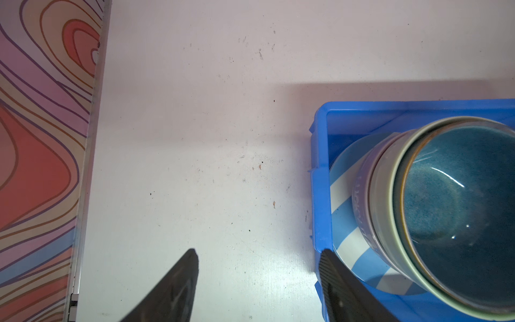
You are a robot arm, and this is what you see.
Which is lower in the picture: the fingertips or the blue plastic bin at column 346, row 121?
the fingertips

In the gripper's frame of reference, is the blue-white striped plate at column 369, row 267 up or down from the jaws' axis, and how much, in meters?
0.141 m down

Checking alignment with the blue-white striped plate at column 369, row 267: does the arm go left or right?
right

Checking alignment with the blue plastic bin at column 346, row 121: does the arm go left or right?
right

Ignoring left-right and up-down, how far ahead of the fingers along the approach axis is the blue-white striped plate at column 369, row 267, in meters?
0.090 m

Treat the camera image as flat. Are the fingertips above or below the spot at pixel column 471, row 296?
above

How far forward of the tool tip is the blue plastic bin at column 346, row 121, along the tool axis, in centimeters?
18.3 cm

